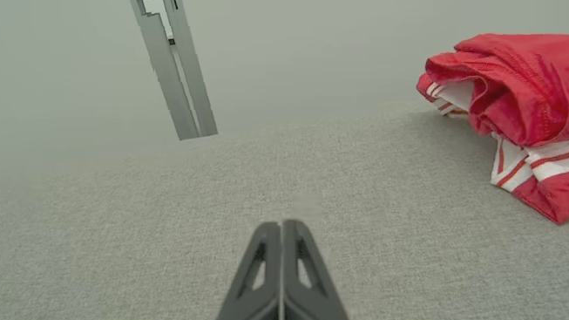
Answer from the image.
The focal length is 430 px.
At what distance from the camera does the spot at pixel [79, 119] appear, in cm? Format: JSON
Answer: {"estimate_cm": 80.0}
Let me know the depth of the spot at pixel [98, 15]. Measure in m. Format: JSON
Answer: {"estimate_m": 0.716}
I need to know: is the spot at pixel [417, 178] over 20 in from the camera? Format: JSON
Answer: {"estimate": false}
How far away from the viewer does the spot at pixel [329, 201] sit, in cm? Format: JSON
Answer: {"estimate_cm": 31.6}
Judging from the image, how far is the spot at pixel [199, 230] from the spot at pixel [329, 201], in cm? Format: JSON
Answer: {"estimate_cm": 9.8}
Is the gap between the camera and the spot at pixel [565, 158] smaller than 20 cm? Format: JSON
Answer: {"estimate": false}
